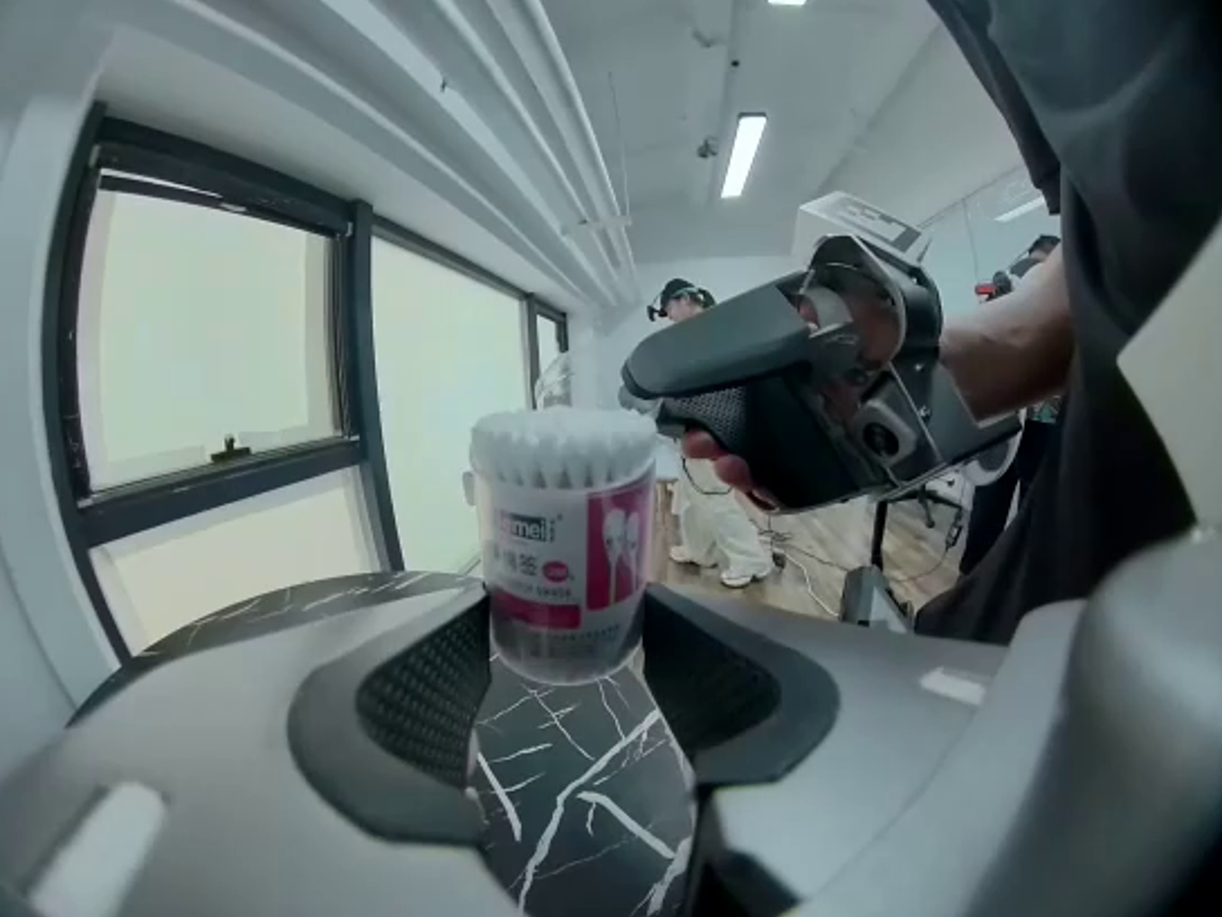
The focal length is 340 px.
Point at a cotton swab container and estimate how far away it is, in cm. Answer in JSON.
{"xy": [567, 542], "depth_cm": 8.4}
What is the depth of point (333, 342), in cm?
103.0
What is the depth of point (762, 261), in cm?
378.4
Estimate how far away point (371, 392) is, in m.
1.111
